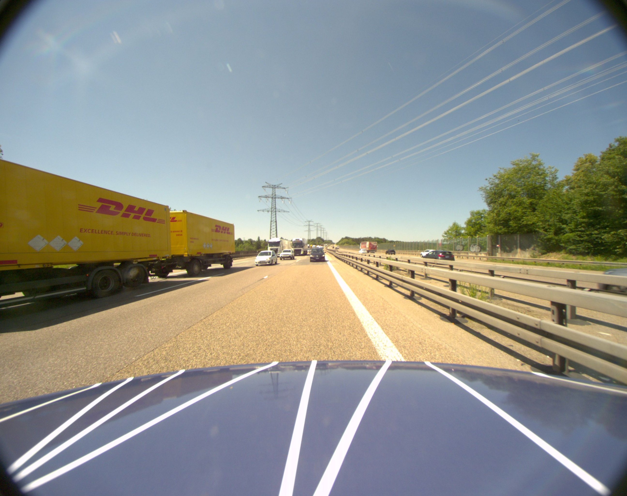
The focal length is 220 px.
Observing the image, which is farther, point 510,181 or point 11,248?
point 510,181

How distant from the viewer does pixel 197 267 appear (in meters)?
14.2

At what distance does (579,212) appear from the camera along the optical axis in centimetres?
2240

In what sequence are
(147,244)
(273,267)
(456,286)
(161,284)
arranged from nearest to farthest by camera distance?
(456,286) < (147,244) < (161,284) < (273,267)

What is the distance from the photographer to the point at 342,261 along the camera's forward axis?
1017 inches

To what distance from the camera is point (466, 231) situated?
39.5 metres

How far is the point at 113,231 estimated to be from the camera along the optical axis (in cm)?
832

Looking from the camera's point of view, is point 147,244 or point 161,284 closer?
point 147,244

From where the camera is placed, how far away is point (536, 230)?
92.6 feet

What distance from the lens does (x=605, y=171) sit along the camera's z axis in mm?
19311

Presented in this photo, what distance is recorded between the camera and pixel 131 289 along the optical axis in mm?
9240

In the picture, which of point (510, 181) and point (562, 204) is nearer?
point (562, 204)

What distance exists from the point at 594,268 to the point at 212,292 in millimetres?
29335

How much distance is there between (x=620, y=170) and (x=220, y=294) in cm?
3244

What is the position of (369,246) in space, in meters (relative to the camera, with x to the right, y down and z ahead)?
(14.85, -1.04, 59.53)

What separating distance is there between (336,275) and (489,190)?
32225 mm

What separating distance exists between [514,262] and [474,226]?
1491 cm

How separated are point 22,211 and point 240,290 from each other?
629 cm

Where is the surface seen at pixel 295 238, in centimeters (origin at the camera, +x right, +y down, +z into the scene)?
(-420, -267, 4904)

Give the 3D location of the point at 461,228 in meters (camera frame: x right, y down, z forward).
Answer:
(29.58, -4.50, 44.24)

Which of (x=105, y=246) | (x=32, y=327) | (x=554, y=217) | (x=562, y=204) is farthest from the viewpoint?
(x=562, y=204)

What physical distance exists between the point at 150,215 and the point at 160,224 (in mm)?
685

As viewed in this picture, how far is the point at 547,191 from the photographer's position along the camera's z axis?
29940 millimetres
